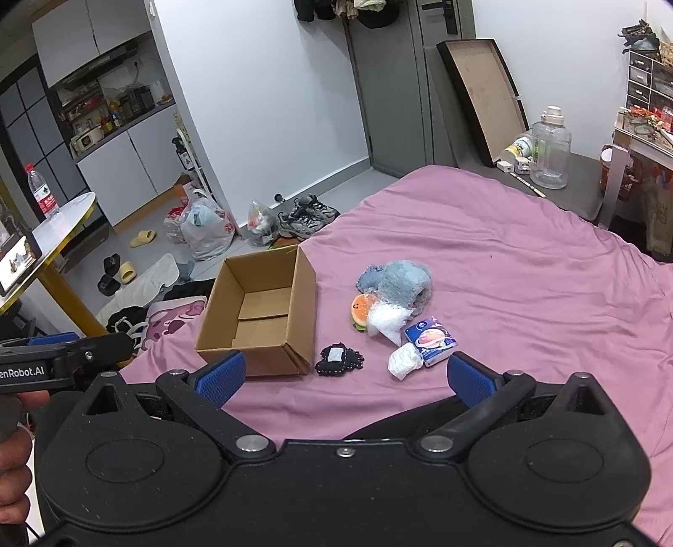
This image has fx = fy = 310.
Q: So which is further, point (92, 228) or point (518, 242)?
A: point (92, 228)
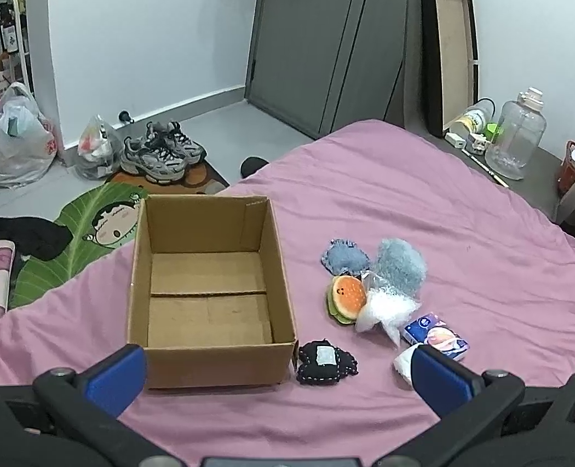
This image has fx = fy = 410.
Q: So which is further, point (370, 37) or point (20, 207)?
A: point (370, 37)
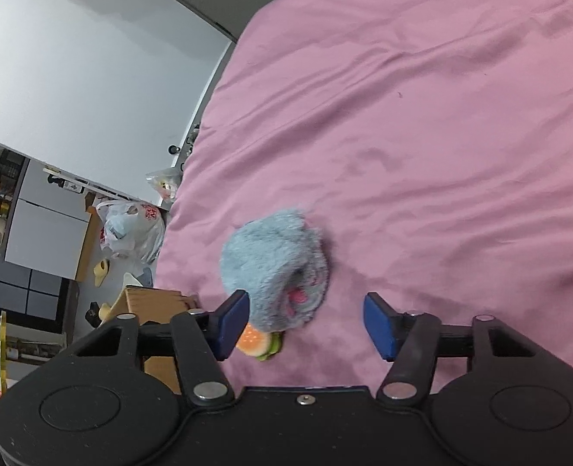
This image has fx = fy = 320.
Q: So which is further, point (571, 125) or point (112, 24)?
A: point (112, 24)
